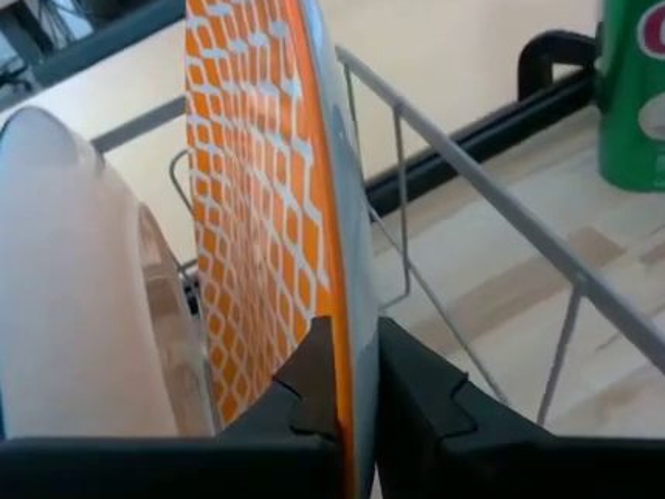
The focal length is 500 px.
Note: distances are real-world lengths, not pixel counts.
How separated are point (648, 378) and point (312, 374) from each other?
0.236 metres

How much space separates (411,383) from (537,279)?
0.842 ft

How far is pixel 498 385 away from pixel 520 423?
218mm

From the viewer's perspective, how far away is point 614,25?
0.894 ft

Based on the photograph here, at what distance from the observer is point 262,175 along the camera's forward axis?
0.488ft

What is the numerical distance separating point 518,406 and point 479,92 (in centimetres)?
33.1

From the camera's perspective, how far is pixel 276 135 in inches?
5.42

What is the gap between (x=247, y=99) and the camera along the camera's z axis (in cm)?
15.3

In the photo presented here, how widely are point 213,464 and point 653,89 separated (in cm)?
31.8

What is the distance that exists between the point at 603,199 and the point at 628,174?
0.020m

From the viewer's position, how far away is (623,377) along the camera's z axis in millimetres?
253

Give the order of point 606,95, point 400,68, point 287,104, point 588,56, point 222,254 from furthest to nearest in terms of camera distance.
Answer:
point 400,68 > point 588,56 > point 606,95 > point 222,254 > point 287,104

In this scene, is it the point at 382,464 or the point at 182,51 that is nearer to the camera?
the point at 382,464

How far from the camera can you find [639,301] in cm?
27.8

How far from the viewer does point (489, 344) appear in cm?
28.5

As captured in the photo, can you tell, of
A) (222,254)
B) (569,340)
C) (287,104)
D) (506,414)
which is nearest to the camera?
(506,414)

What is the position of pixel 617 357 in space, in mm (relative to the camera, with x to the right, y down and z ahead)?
(144, 54, 260)

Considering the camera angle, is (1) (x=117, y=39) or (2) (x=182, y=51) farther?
(1) (x=117, y=39)

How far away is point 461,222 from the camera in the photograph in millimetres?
356

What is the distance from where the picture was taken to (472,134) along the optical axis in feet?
1.297

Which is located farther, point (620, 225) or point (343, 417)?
point (620, 225)

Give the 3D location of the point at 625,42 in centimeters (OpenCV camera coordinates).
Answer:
(15.2, -10.8, 27.1)

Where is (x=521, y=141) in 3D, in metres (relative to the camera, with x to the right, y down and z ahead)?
(0.145, -0.083, 0.396)
